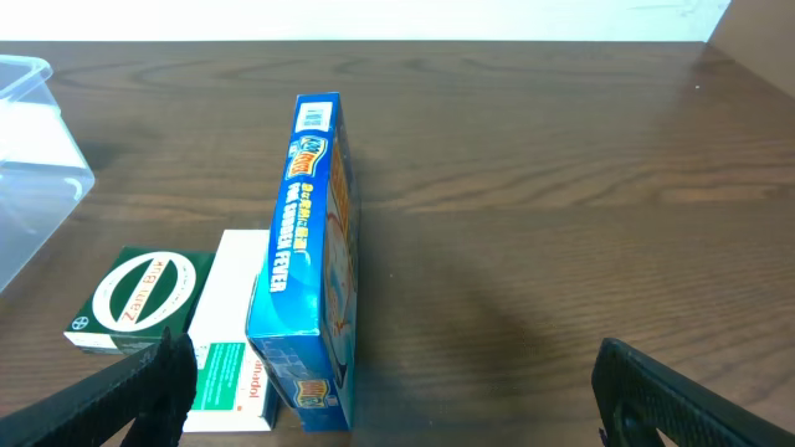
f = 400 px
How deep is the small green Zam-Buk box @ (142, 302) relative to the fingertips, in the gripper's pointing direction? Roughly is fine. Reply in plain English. Roughly 12 centimetres ahead of the tips.
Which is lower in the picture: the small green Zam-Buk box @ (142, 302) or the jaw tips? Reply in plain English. In the picture, the jaw tips appear lower than the small green Zam-Buk box @ (142, 302).
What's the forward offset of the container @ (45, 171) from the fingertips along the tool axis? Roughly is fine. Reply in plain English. 21 centimetres or so.
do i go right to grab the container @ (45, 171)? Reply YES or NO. NO.
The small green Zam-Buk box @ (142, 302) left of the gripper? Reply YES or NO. YES.
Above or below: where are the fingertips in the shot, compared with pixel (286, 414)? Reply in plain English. In the shot, the fingertips are above pixel (286, 414).
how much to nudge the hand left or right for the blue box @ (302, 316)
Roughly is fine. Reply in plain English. Maybe 3 centimetres left.
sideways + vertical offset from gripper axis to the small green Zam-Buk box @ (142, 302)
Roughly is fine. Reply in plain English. You'd move 15 centimetres left and 7 centimetres down.
